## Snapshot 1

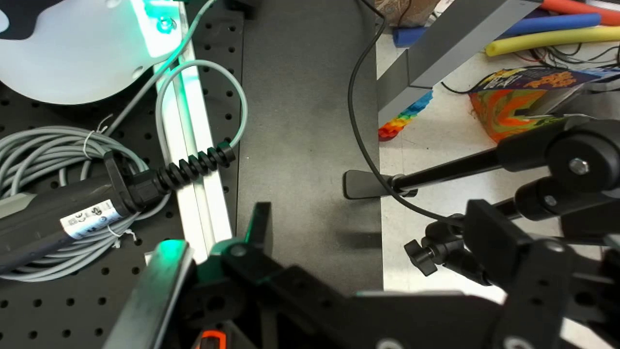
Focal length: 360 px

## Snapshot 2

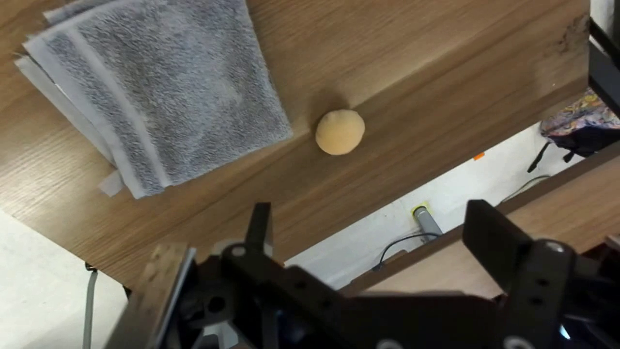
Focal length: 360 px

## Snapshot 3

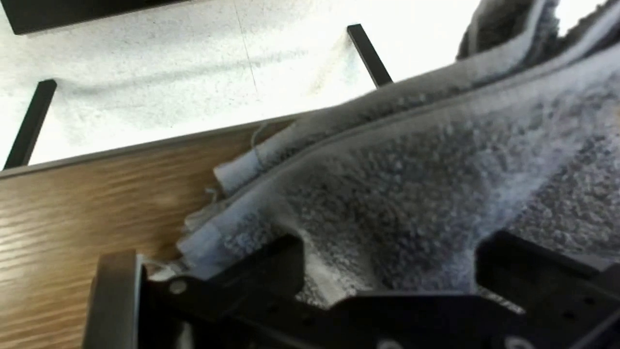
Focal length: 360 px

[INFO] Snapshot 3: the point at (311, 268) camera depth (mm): 132
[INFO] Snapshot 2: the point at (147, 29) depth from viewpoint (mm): 268
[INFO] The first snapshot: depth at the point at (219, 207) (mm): 338
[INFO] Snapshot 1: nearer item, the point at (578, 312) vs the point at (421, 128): point at (578, 312)
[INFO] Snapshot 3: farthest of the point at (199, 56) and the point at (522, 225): point at (199, 56)
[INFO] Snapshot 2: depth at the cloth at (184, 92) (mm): 305
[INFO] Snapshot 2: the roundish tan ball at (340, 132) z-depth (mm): 356
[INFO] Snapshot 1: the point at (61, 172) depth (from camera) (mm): 334
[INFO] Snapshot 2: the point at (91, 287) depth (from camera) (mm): 1290
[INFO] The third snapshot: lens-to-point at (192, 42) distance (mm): 778
